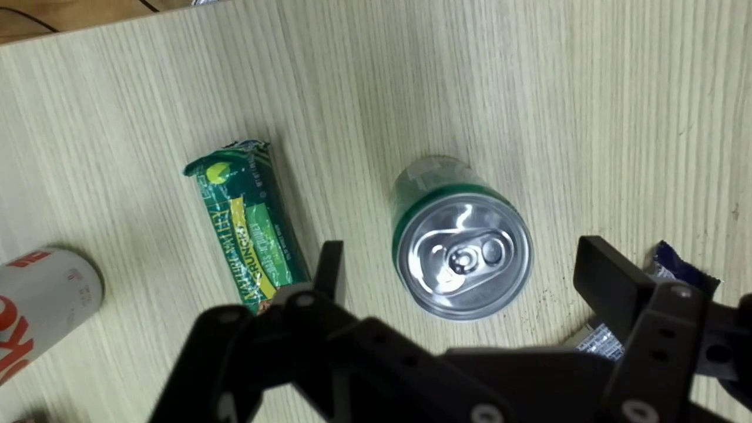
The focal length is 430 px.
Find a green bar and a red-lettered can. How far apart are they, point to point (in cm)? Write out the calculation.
Green bar: pixel (249, 229), depth ≈ 25.1 cm
Red-lettered can: pixel (46, 311), depth ≈ 24.0 cm
Gap in the image plane ≈ 11.9 cm
Depth gap = 25.1 − 24.0 = 1.1 cm
Distance = √(gap in the image plane² + depth gap²) = √(11.9² + 1.1²) = 12.0 cm
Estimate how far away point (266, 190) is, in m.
0.249
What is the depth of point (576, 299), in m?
0.283
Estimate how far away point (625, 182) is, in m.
0.262
